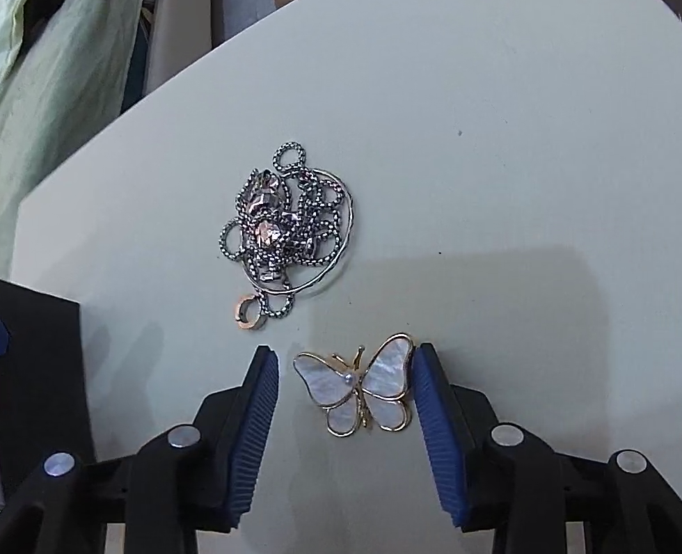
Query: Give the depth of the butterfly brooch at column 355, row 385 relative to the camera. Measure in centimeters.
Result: Approx. 13.6cm.
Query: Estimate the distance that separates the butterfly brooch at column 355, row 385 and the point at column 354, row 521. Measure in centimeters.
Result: Approx. 4.7cm.
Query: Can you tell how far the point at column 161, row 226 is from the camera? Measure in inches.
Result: Approx. 7.9in.
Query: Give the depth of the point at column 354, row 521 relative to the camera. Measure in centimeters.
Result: Approx. 12.6cm.
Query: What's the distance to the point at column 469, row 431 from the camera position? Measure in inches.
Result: Approx. 3.1in.
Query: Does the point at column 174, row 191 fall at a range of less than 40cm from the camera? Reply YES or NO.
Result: YES.
